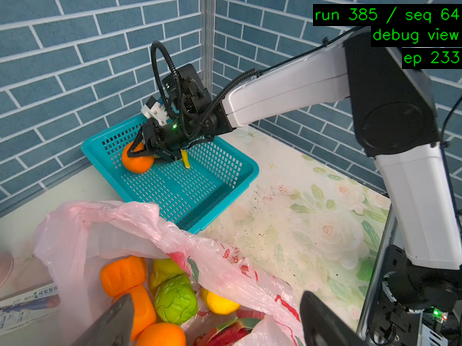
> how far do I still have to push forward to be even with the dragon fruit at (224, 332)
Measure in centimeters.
10.4 centimeters.
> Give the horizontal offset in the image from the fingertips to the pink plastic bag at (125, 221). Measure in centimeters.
Left: 9.8 centimeters.
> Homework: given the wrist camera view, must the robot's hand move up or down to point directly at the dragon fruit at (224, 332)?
Down.
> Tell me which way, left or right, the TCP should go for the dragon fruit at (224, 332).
Right.
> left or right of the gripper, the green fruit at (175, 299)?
Left.
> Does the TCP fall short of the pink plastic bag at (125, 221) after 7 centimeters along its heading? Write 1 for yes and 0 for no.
1
